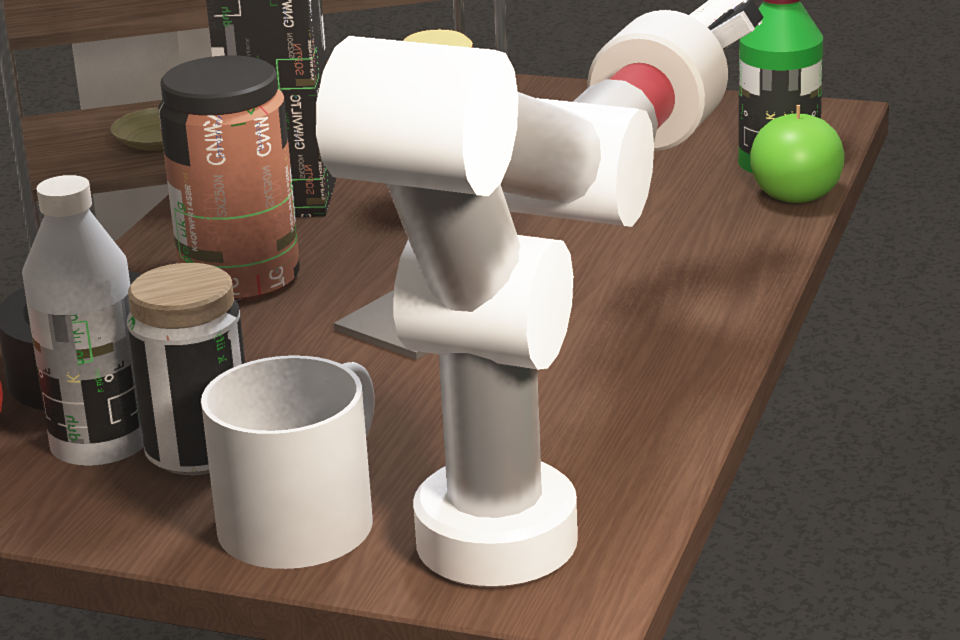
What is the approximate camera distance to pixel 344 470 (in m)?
1.170

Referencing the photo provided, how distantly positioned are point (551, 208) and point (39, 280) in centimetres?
29.8

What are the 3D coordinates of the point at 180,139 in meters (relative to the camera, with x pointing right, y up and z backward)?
(-0.199, 0.120, -1.426)

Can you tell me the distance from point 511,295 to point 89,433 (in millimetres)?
329

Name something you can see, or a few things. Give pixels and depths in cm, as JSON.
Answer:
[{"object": "jar", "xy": [180, 356], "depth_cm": 123.1}, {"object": "bottle", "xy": [81, 329], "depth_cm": 124.8}]

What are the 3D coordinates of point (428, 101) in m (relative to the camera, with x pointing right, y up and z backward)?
(-0.023, 0.099, -0.970)

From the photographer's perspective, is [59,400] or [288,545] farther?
[59,400]

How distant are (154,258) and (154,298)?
323mm

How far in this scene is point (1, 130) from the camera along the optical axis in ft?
14.276

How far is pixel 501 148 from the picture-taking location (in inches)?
39.81

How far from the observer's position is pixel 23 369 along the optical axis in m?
1.346

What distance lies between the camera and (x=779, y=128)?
1556mm

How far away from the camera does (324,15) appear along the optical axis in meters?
4.898

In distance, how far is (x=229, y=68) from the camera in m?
1.451

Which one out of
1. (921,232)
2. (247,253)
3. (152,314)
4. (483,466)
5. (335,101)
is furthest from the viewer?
(921,232)

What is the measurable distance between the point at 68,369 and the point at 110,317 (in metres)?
0.040

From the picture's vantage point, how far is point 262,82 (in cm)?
142.4

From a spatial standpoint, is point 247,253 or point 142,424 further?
point 247,253
